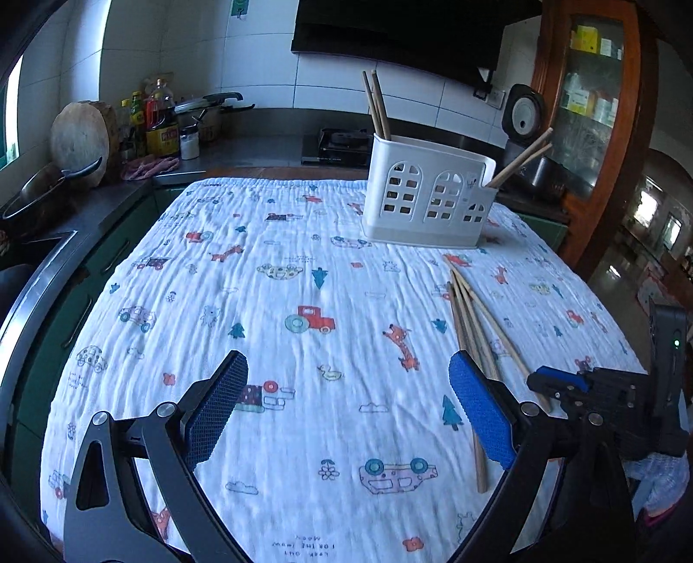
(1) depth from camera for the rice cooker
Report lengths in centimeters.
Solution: Approximately 89.9 centimeters.
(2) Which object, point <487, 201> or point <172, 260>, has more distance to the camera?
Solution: Point <487, 201> is the farther one.
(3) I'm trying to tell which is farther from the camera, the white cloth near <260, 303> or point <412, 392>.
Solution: The white cloth near <260, 303> is farther.
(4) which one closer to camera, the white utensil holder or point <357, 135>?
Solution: Looks like the white utensil holder.
